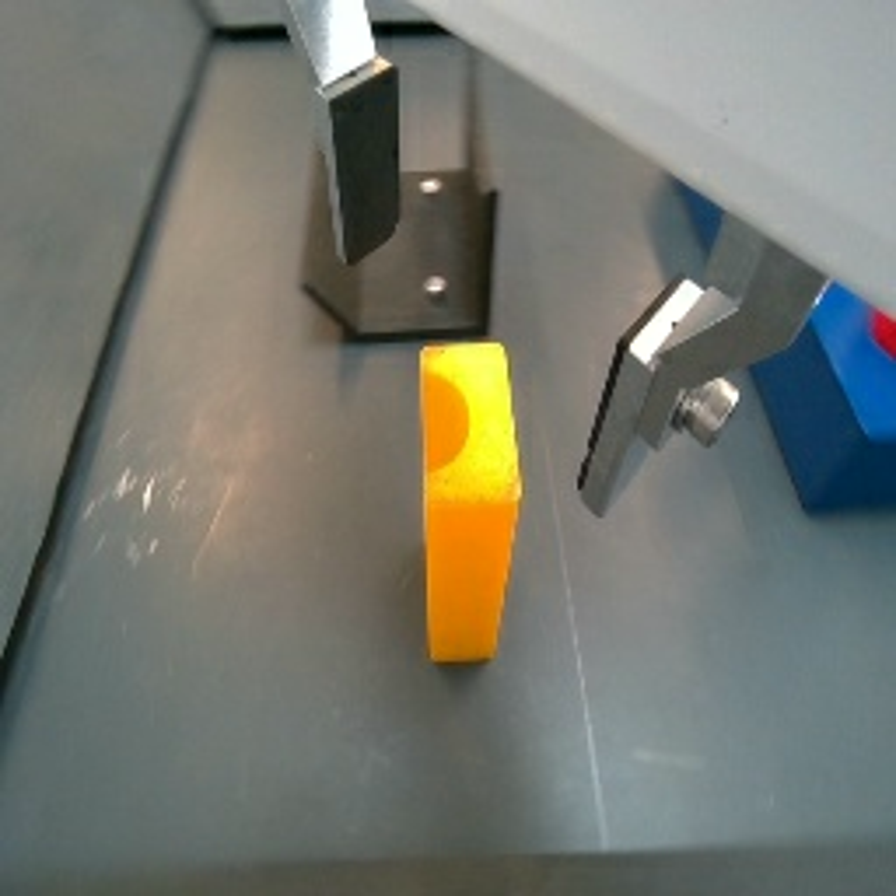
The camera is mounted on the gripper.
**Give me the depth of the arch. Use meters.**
About 0.16 metres

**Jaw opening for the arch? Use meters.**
About 0.03 metres

